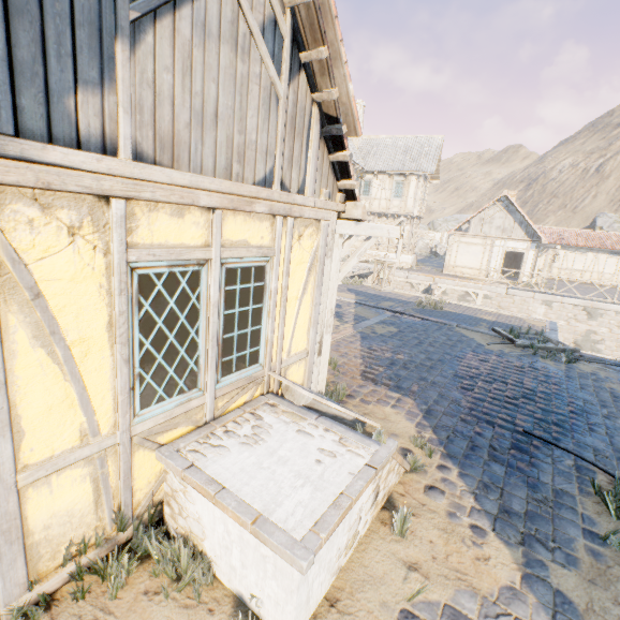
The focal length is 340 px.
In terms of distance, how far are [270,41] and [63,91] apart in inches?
78.7

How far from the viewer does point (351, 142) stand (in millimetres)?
26670

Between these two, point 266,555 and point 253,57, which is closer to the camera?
point 266,555

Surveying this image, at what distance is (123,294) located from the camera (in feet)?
8.21

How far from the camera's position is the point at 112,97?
7.22 ft

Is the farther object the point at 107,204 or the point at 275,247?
the point at 275,247

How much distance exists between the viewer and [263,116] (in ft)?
10.7

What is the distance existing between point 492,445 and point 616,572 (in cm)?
181

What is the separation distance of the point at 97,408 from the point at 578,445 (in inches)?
248

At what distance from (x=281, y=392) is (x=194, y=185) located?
280 cm

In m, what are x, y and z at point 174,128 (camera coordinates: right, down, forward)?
(-1.04, -1.39, 2.58)

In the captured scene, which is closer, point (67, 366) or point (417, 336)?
point (67, 366)

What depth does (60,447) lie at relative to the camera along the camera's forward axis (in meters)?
2.43

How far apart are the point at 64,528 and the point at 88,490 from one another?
0.90 ft

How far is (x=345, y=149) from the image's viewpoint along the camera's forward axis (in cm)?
418

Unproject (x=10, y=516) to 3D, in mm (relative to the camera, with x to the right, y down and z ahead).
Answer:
(-1925, 1323, 2238)

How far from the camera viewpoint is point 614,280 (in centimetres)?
2895

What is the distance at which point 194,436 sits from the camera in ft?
10.7

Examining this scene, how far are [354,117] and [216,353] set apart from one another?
301cm

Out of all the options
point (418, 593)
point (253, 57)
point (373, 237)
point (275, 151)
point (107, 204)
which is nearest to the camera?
point (107, 204)

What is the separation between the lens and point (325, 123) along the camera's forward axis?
13.2 feet

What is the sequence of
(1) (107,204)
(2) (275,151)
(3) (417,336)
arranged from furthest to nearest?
(3) (417,336) → (2) (275,151) → (1) (107,204)

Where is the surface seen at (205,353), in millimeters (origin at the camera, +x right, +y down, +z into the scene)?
(-1012, 418, 3332)
